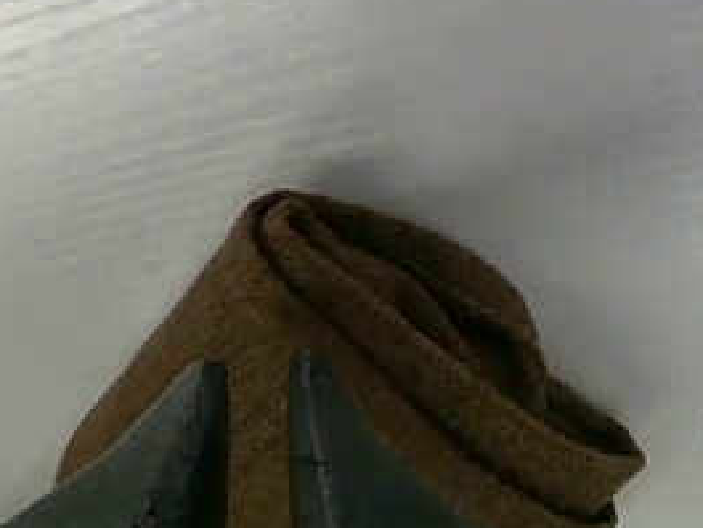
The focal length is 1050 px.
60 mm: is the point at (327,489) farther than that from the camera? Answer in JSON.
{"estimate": true}
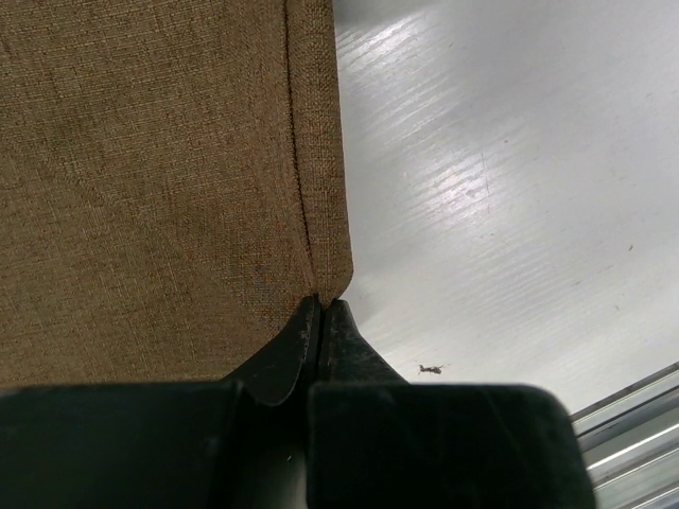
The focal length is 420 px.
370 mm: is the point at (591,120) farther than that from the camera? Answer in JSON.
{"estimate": false}
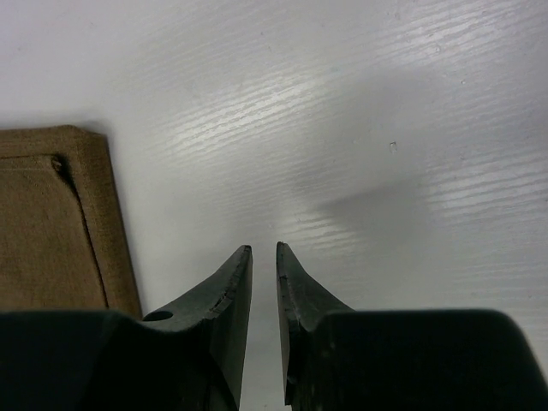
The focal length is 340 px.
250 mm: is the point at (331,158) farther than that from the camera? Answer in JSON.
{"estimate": false}
